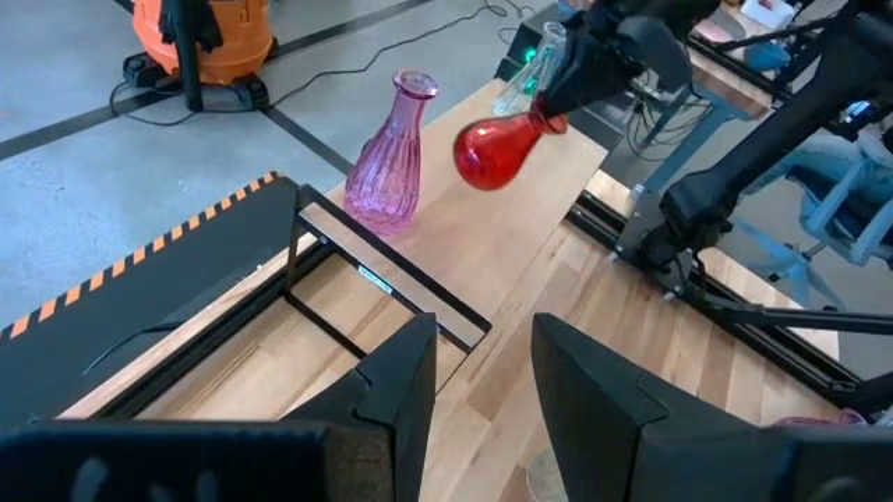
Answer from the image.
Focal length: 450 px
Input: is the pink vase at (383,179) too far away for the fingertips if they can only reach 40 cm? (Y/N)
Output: N
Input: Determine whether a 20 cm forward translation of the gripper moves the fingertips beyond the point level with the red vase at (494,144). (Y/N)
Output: N
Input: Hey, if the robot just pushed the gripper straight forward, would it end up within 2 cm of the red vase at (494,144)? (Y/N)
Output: N
